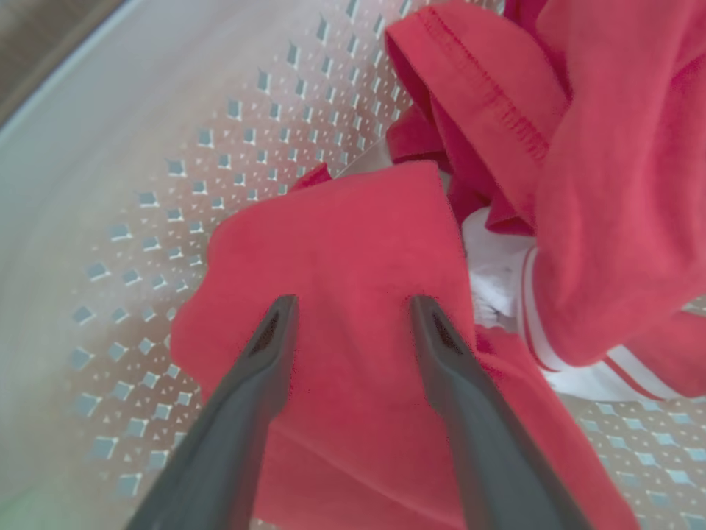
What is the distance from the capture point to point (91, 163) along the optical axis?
0.096 m

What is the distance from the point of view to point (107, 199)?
4.29 inches

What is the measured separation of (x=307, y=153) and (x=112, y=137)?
0.310 ft

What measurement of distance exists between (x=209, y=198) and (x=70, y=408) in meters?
0.092

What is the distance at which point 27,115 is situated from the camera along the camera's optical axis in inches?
2.92

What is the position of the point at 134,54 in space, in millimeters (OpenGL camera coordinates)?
(-52, 50, -84)

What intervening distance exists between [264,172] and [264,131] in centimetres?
2.4

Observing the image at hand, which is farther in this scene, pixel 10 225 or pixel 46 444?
pixel 46 444

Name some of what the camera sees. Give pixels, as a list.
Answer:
- flat red garment [348, 243]

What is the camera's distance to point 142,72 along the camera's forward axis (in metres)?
0.089

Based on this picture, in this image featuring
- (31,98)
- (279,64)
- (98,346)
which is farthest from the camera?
(98,346)

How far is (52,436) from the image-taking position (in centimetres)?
11.8

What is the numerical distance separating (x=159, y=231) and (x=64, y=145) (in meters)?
0.056

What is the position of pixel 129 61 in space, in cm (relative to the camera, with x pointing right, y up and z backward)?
(-5.3, 4.9, -8.4)

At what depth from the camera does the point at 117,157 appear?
101 mm

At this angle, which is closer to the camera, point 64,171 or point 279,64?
point 64,171

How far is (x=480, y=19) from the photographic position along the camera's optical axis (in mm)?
119

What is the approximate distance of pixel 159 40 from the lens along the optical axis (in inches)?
3.38
